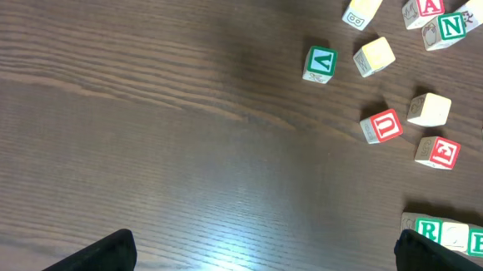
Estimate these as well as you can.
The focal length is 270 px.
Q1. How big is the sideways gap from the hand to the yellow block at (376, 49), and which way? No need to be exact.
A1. 126 millimeters to the right or so.

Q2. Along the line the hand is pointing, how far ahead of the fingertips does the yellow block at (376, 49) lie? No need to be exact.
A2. The yellow block at (376, 49): 248 millimeters.

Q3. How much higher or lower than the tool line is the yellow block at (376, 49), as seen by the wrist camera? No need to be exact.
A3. Offset is 41 millimeters up.

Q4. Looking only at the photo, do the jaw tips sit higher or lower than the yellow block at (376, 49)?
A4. The jaw tips are lower in the photo.

